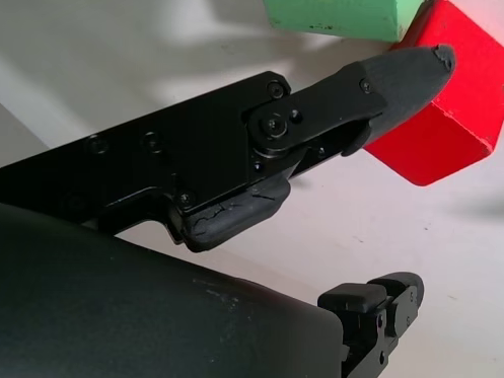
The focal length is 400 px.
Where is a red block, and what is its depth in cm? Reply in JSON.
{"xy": [453, 135], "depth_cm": 14.8}
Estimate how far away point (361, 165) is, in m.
0.29
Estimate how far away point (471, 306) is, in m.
0.43
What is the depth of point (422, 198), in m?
0.29
